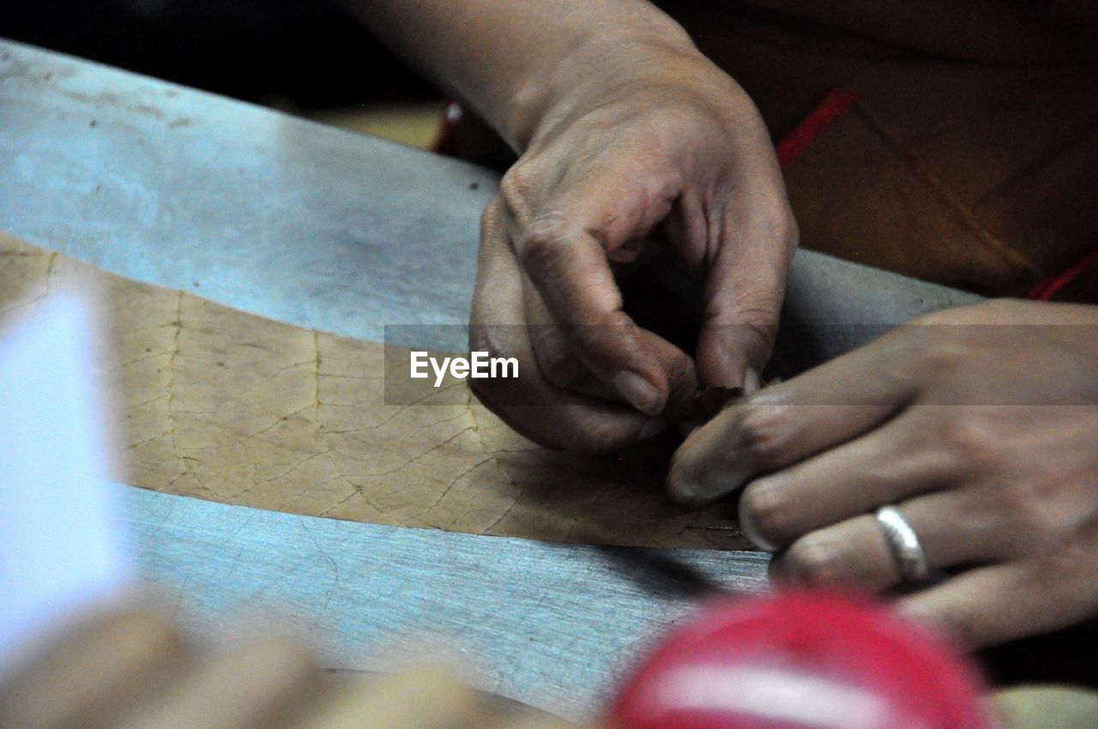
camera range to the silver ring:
14 in
